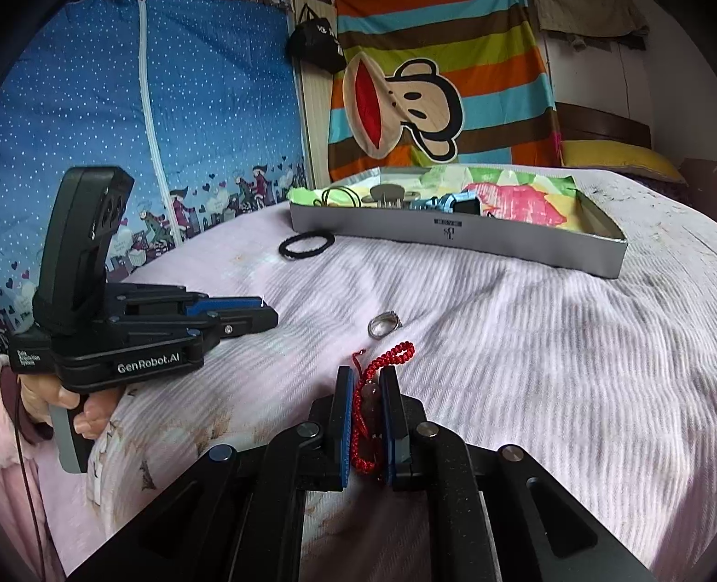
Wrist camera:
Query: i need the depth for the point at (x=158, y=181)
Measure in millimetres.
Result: 657 millimetres from the camera.
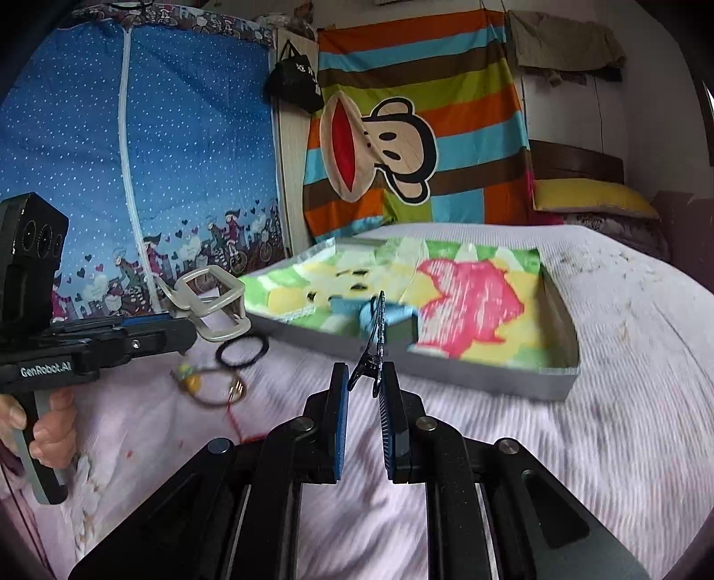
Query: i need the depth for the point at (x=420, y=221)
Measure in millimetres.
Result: 1351 millimetres from the camera.
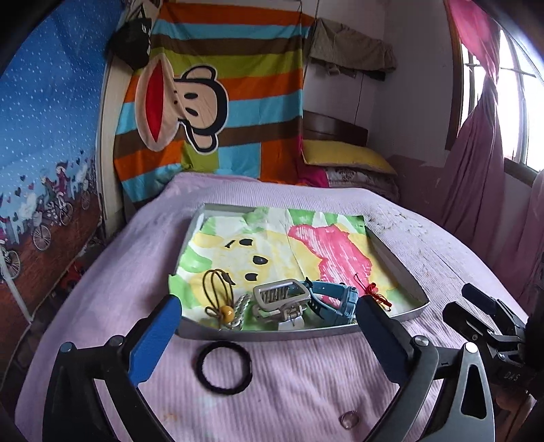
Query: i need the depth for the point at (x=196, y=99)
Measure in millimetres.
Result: 1120 millimetres from the camera.
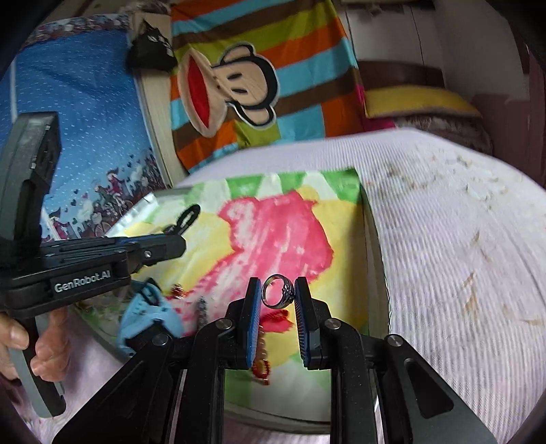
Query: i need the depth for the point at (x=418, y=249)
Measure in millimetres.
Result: 150 millimetres from the camera.
